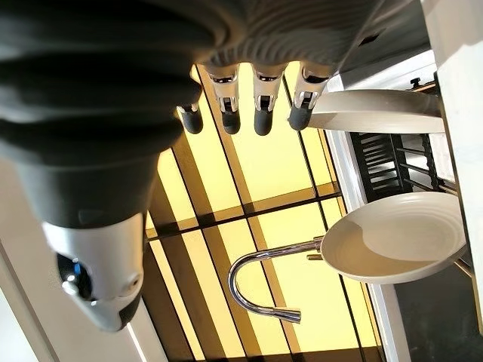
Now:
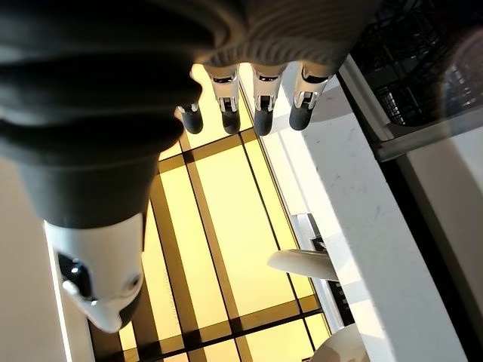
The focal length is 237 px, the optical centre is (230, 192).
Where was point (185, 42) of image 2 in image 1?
on the gripper
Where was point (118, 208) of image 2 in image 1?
on the gripper
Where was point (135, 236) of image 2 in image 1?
on the gripper
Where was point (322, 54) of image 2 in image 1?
on the gripper
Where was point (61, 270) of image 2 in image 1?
on the gripper
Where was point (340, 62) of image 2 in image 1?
on the gripper
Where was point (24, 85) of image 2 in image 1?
on the gripper
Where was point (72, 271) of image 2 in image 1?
on the gripper
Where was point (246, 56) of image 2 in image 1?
on the gripper
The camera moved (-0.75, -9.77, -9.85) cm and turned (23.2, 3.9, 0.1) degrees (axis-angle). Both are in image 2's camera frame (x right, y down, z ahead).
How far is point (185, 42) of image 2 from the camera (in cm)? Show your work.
Same point in image 1: it moves with the camera, so can't triangulate
Estimated depth ≈ 5.0 cm
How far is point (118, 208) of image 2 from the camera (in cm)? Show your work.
Same point in image 1: it moves with the camera, so can't triangulate
Estimated depth ≈ 6.4 cm
